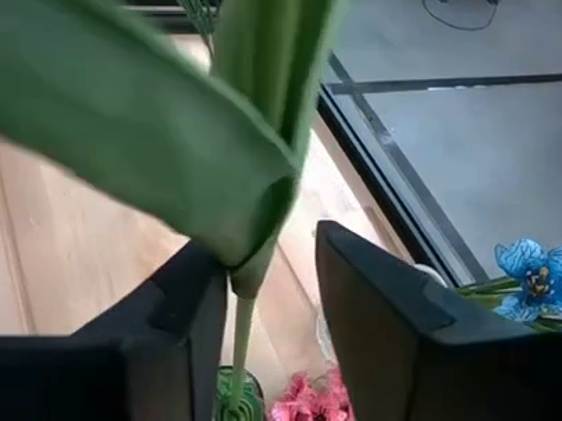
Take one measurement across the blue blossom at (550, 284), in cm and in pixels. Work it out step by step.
True size ≈ 2.0 cm
Opposite edges: (549, 315), (553, 249)
Size in pixels = √((553 - 549)² + (315 - 249)²) = 66 px
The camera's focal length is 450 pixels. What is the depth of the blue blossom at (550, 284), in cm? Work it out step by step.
Distance from the camera = focal length · true size / size in pixels = 450 · 2.0 / 66 = 13.6 cm
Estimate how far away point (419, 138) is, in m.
1.978
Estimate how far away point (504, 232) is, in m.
1.794
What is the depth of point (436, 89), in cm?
225.7
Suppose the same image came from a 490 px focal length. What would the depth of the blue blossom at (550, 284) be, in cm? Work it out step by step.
Distance from the camera = focal length · true size / size in pixels = 490 · 2.0 / 66 = 14.8 cm
